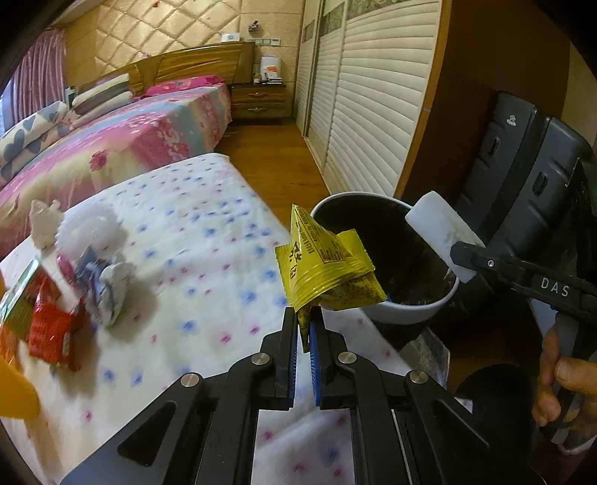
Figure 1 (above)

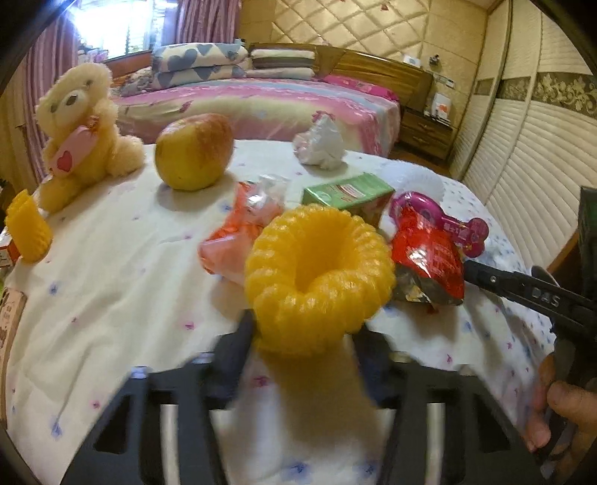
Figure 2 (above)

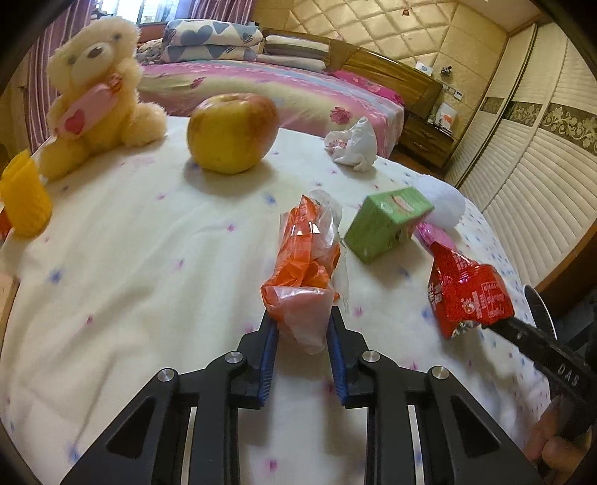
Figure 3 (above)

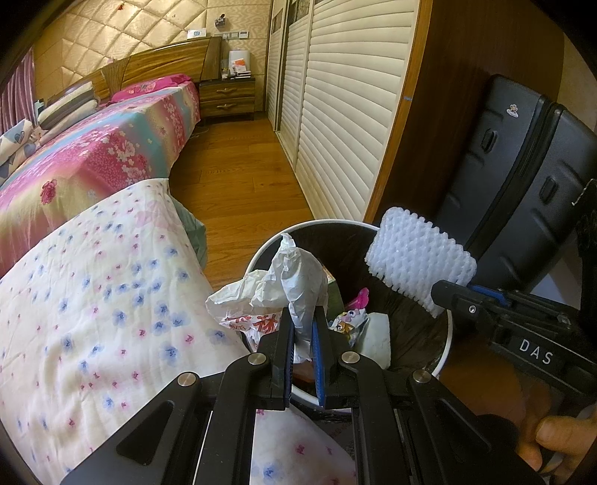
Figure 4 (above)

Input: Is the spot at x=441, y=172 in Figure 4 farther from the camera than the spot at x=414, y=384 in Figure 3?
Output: Yes
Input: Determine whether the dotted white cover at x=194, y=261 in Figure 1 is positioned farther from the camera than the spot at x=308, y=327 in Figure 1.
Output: Yes
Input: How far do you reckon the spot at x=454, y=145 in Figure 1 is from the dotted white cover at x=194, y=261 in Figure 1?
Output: 57.3 cm
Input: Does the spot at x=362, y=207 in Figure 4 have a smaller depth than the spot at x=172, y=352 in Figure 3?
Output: No
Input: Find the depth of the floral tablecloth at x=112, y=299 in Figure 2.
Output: 12.6 cm
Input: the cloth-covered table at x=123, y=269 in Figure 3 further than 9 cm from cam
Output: Yes
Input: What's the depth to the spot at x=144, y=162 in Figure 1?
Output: 49.8 cm
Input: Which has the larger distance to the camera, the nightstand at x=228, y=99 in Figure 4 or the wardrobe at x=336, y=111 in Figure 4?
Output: The nightstand
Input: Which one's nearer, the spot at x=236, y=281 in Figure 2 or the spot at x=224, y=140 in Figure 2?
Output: The spot at x=236, y=281 in Figure 2
